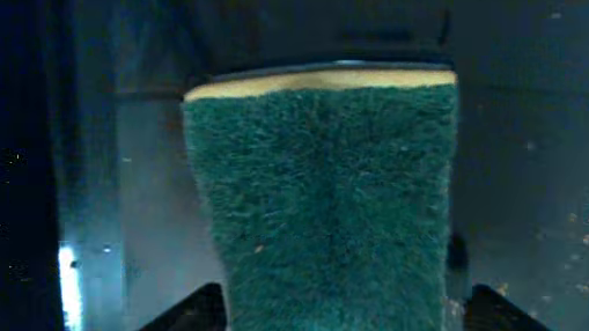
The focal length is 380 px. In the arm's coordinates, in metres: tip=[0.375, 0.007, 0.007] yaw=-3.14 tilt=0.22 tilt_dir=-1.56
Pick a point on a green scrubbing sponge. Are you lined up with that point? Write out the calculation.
Green scrubbing sponge: at (324, 229)
Spot straight below the gripper: (342, 304)
Offset right in the image: about -0.004 m
Offset up in the image: about 0.024 m
Image right, in the arm's axes = (cos(yaw), sin(yaw)) = (cos(-3.14), sin(-3.14)) = (-1.000, -0.002)
Image up, in the arm's axes = (-sin(yaw), cos(yaw)) = (0.002, -1.000)
Move = offset right * image right + offset up * image up = -0.004 * (-1.000, -0.002) + 0.024 * (0.002, -1.000) = (0.004, -0.024) m
New position = tip + move = (0.375, 0.007) + (0.004, -0.024) = (0.379, -0.017) m
Distance to move = sqrt(0.004^2 + (-0.024)^2) = 0.024 m
Lined up (within 0.02 m)? 0.024 >= 0.02, so no
